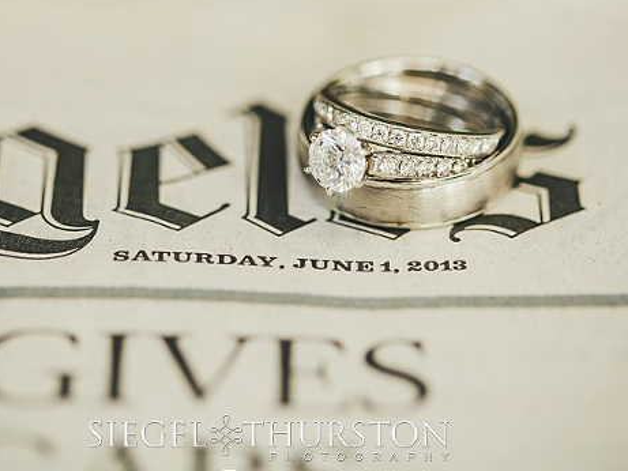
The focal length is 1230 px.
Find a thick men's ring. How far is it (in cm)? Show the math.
Position in the image: (410, 142)
Edges: (299, 139), (519, 144)
Apparent size = √((519 - 299)² + (144 - 139)²) = 220 px
True size ≈ 2.3 cm
Distance from the camera = focal length · true size / apparent size = 1230 · 2.3 / 220 = 12.9 cm
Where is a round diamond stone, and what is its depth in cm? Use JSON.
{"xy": [337, 159], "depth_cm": 12.6}
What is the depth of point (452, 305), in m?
0.120
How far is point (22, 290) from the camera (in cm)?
12.0
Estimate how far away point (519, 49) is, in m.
0.155
